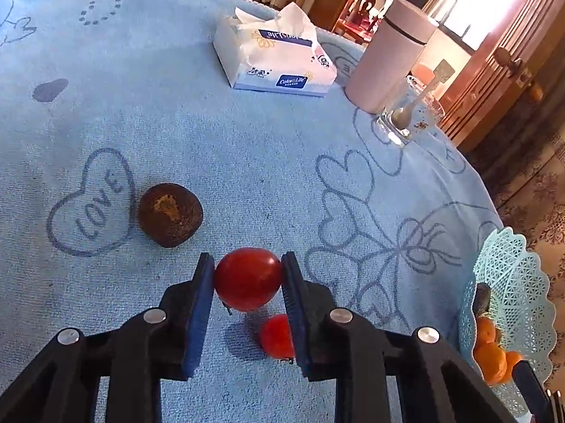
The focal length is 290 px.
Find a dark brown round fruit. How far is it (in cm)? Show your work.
Location: (170, 214)
Edge pixels: (147, 235), (190, 191)
Size in pixels = √((190 − 147)² + (235 − 191)²) = 62 px
Actual size ≈ 3.7 cm
Distance from the camera = focal length × actual size ÷ size in pixels = 290 × 3.7 ÷ 62 = 17.3 cm
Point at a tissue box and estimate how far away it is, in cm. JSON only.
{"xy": [274, 57], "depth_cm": 27.1}
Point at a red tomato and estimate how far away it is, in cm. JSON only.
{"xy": [248, 281], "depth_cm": 11.4}
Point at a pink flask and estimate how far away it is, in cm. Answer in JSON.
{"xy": [390, 64], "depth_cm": 30.3}
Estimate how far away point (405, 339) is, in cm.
6.8
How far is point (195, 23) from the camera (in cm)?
32.3
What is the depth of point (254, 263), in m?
0.12
